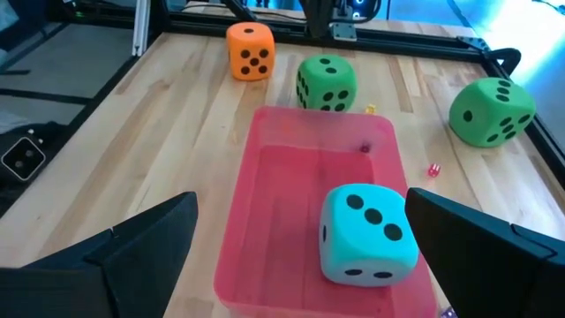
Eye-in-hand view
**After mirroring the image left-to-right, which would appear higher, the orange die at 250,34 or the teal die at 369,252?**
The orange die

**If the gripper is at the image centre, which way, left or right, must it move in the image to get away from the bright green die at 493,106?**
Left

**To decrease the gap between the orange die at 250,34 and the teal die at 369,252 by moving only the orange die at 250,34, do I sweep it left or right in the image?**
Right

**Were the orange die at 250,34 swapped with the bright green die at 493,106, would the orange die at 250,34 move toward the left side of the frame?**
No

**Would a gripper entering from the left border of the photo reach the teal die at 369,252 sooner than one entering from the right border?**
No

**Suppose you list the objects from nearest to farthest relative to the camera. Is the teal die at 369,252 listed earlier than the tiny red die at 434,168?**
Yes

